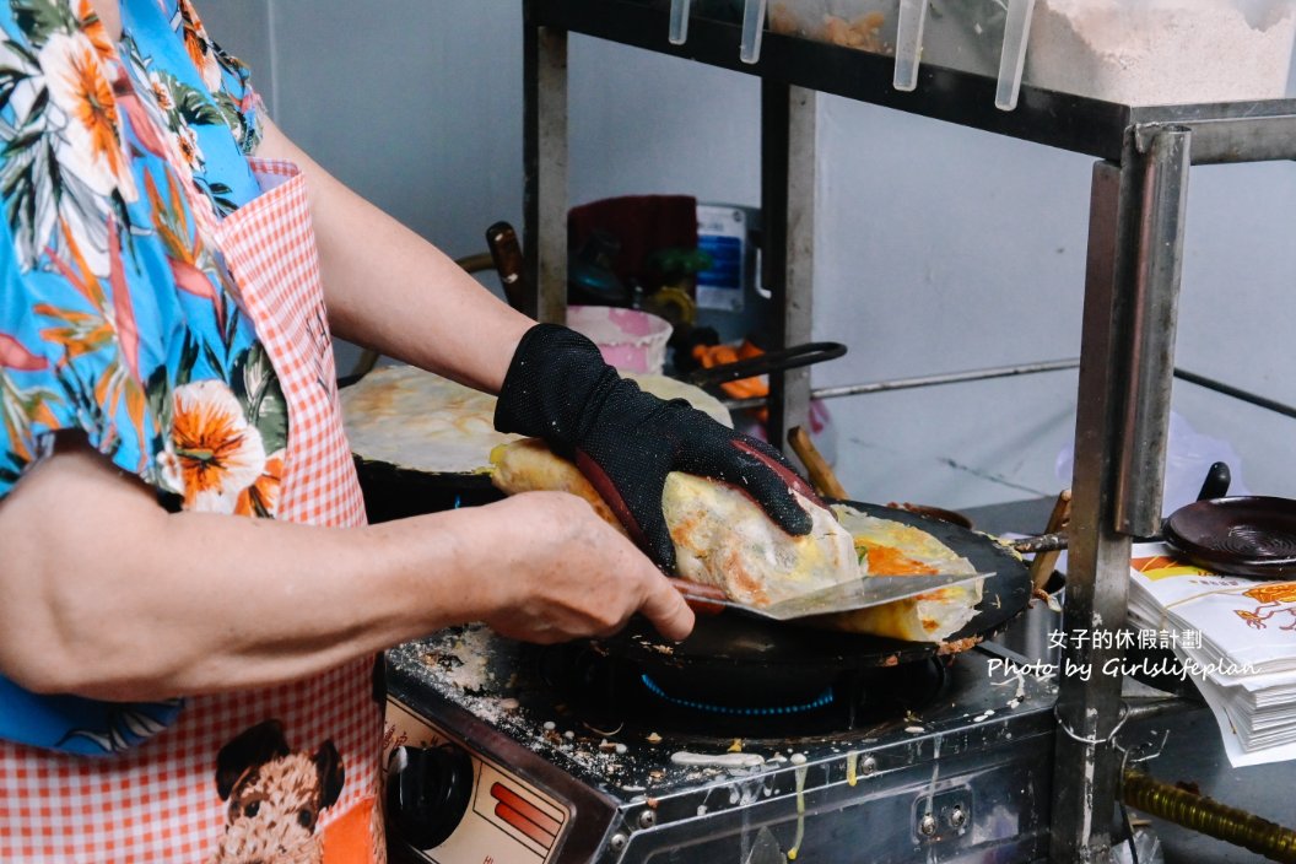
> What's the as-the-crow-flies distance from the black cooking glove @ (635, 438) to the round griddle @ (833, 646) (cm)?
roughly 18.6 cm
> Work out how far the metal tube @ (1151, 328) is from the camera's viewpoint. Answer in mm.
Estimated at 1229 mm.
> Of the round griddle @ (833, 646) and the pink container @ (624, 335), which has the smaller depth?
I'd say the round griddle.
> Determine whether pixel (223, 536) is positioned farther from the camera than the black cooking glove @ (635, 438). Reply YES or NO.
NO
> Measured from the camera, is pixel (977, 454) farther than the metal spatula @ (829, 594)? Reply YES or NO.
YES
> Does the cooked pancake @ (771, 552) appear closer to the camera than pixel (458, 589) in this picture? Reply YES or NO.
NO
